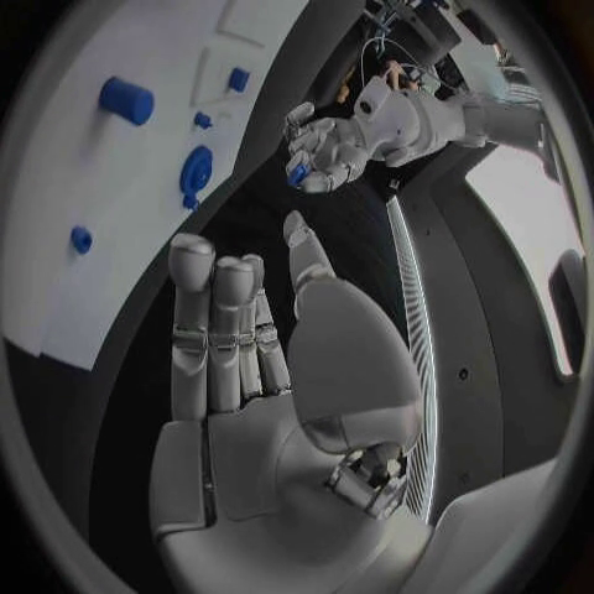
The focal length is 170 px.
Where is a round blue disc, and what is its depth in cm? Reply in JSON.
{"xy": [193, 170], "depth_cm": 16.7}
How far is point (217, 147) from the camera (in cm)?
20.5
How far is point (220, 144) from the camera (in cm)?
20.9
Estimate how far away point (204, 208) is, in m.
0.304
